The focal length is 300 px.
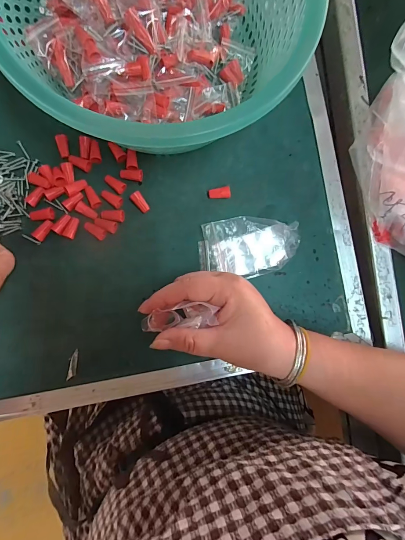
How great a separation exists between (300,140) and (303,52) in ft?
0.362

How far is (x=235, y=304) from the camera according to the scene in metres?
0.237

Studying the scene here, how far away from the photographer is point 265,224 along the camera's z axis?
324mm

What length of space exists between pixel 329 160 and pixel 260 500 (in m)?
0.333

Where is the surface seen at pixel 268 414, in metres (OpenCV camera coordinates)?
(0.087, 0.191, 0.394)

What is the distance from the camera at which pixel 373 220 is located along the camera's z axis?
331mm

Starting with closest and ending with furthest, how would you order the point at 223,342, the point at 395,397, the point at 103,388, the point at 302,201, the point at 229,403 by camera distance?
the point at 223,342
the point at 395,397
the point at 103,388
the point at 302,201
the point at 229,403

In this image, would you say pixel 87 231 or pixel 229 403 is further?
pixel 229 403

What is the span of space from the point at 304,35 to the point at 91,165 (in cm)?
22.7

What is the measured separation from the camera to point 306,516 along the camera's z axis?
0.183 metres

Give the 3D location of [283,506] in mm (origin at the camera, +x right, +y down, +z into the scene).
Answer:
(52, 152, 193)

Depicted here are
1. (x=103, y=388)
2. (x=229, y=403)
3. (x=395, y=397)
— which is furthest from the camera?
(x=229, y=403)

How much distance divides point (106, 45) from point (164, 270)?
8.91 inches

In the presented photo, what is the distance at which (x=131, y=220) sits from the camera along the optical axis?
1.037 ft

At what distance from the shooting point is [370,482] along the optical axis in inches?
8.15

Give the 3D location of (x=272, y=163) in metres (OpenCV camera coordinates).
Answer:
(0.079, -0.121, 0.339)

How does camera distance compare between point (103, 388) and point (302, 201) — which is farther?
point (302, 201)

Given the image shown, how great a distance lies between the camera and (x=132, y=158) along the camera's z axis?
31.7cm

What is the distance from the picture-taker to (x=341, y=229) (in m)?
0.337

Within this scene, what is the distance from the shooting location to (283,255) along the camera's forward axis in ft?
1.056

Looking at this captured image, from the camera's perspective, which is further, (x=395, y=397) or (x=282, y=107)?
(x=282, y=107)

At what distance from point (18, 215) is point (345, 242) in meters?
0.353

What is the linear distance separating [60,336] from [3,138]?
0.704 feet
